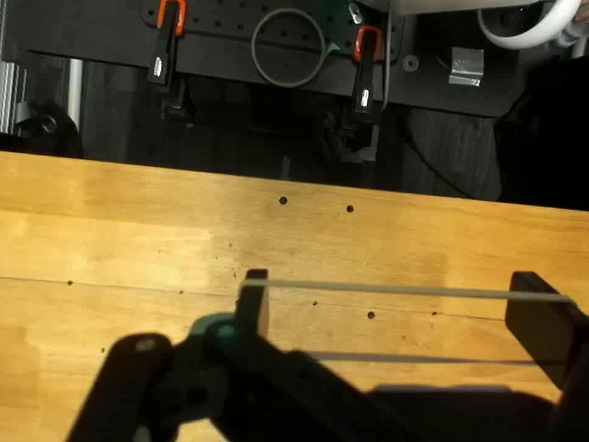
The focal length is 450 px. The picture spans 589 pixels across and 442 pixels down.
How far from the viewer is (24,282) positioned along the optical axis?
535 millimetres

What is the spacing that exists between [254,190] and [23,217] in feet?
0.883

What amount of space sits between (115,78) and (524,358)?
1317 mm

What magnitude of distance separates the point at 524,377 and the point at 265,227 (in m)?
0.375

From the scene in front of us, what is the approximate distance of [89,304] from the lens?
1.768ft

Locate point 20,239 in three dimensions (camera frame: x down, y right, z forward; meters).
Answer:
(0.021, -0.319, 0.532)

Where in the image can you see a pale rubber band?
[397, 288]

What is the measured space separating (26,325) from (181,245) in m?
0.204

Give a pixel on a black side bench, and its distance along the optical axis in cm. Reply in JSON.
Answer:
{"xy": [113, 37], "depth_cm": 60.7}

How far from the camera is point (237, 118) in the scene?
1.361 m

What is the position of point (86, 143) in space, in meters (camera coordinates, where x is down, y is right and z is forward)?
(-0.240, -0.642, 1.409)

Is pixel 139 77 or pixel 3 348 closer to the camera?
pixel 3 348

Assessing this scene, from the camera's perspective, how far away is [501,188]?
4.865 feet

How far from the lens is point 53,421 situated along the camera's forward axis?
0.544m

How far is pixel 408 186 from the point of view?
4.808 ft

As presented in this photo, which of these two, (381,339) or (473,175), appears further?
(473,175)

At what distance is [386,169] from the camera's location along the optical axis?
1459 millimetres

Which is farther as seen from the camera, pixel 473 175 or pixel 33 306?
pixel 473 175

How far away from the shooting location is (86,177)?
530 millimetres

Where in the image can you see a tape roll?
(288,84)
